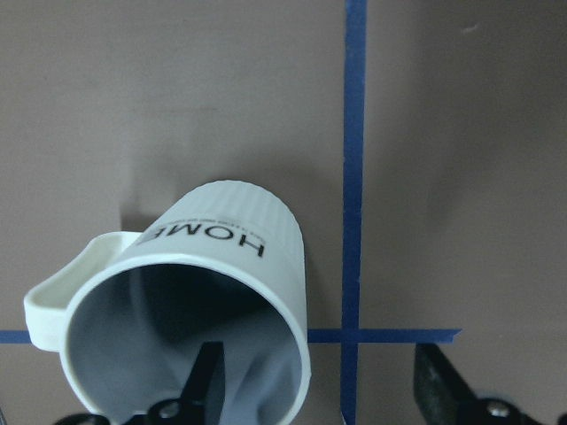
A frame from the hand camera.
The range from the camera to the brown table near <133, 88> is 21.3 cm.
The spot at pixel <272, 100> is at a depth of 21.1 cm.
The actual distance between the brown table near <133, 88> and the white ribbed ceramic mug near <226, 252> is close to 12.5 cm.
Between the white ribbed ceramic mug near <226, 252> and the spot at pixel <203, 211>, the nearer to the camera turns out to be the white ribbed ceramic mug near <226, 252>.
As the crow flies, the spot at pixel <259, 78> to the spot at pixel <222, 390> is 14.5 cm.
